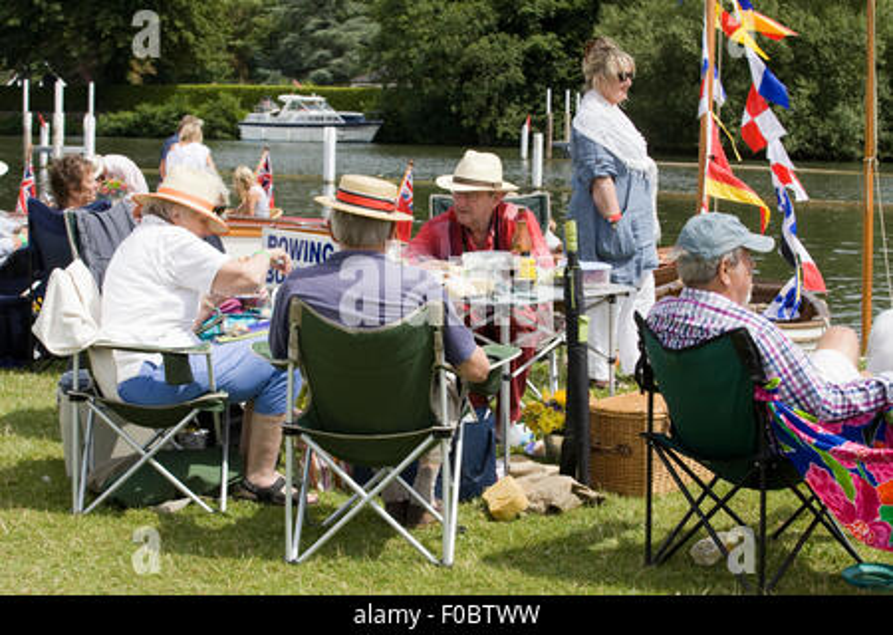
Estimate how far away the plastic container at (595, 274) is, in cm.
594.5
